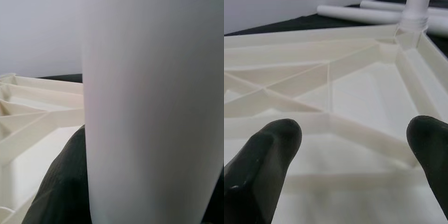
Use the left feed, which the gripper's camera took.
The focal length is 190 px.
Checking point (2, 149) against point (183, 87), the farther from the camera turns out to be point (2, 149).
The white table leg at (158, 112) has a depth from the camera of 4.8cm.
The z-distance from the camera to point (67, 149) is 6.8cm.
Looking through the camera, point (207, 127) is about 5.0cm away.
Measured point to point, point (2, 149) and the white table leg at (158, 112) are 26.8cm apart.
